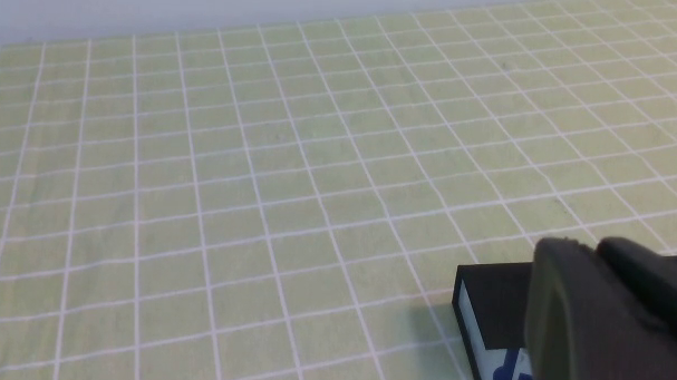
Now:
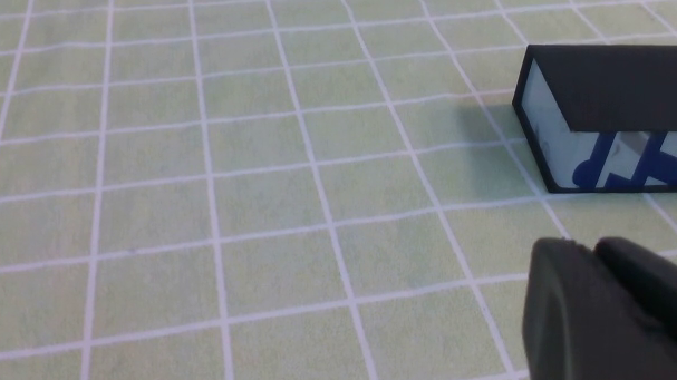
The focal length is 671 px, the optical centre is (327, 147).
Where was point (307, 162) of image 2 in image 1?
[294, 367]
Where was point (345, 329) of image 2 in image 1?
out of view
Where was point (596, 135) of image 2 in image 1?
[505, 350]
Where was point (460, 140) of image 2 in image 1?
[410, 341]
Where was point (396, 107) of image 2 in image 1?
[362, 310]
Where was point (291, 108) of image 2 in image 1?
[281, 315]
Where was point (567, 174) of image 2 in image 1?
[489, 374]
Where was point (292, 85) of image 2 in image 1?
[282, 291]
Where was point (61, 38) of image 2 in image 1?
[99, 254]
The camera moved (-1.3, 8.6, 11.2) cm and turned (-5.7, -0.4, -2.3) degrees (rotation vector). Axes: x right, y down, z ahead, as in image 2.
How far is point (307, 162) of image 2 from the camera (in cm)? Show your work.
In image 1: (294, 367)
Lens distortion: small
Corrected for the turn = (294, 367) rotated by (5.7, 0.4, 2.3) degrees = (292, 294)
Parallax in y = 294 - 162 = 132 px
Pixels from centre = 294 - 147 = 147 px
Depth = (focal length · move down - pixels from centre · move ahead) / parallax = (671 · 8.6 - 147 · 11.2) / 132 = (5770.6 - 1646.4) / 132 = 4124.2 / 132 = 31.2 cm
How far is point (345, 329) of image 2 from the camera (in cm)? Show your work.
In image 1: out of view, so can't triangulate
Depth ≈ 24.7 cm
